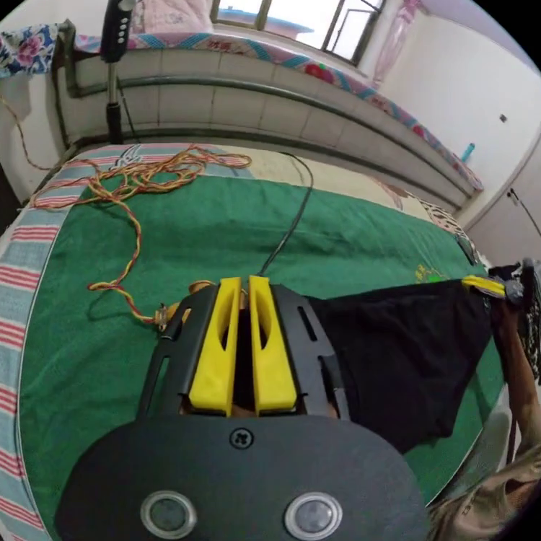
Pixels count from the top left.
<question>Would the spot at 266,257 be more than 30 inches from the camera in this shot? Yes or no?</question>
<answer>No</answer>
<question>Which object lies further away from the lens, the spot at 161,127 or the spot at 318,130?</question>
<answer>spot at 318,130</answer>
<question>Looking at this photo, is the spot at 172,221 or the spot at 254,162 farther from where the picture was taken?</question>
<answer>spot at 254,162</answer>
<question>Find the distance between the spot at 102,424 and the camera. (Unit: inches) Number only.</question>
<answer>5.8</answer>
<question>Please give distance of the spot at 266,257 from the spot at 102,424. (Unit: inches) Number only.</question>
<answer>14.7</answer>
